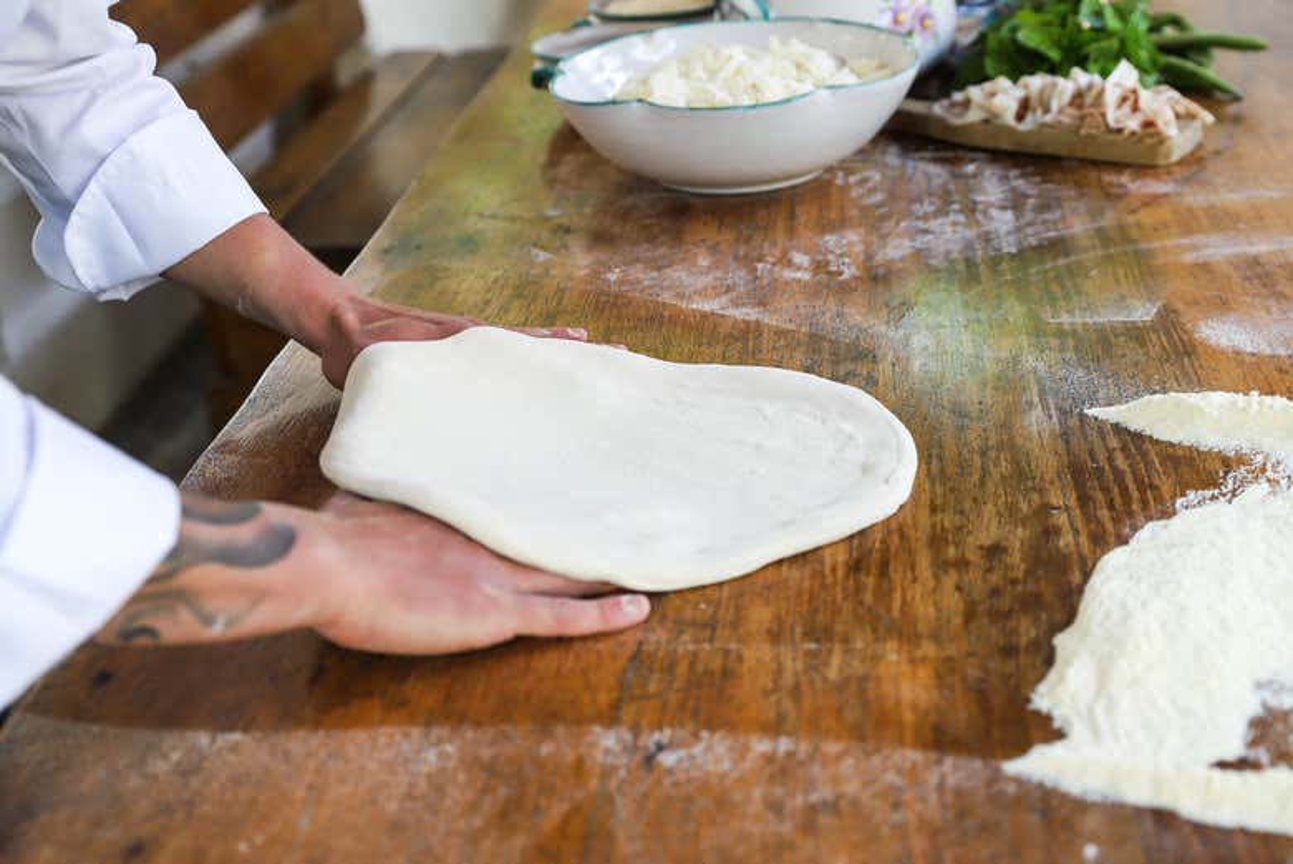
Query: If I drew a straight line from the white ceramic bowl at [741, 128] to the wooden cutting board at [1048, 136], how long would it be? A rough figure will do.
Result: Estimated: 27 cm.
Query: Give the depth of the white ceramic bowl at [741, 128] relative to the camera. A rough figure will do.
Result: Approximately 133 cm.
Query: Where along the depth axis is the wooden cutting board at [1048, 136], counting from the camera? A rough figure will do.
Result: I'd estimate 145 cm.
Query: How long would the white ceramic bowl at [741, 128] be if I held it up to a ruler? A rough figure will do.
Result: I'd put the white ceramic bowl at [741, 128] at 25 cm.
